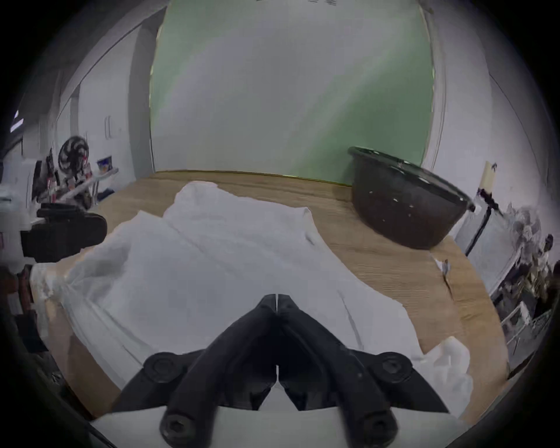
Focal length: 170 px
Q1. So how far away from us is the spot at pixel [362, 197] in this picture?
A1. 35.1 cm

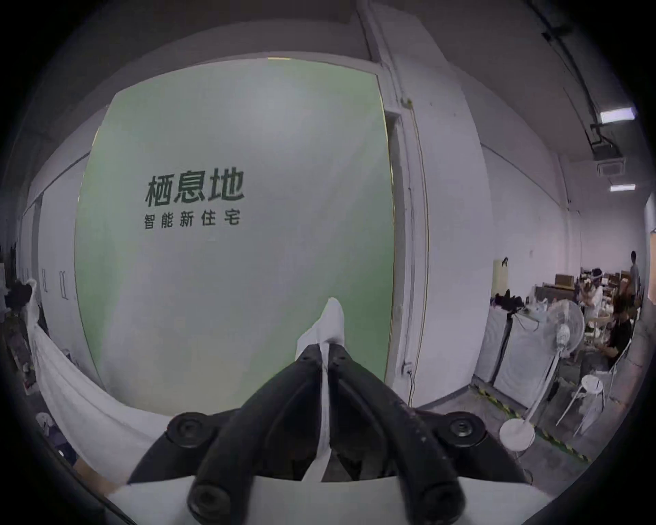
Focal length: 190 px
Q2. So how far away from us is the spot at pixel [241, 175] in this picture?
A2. 43.8 cm

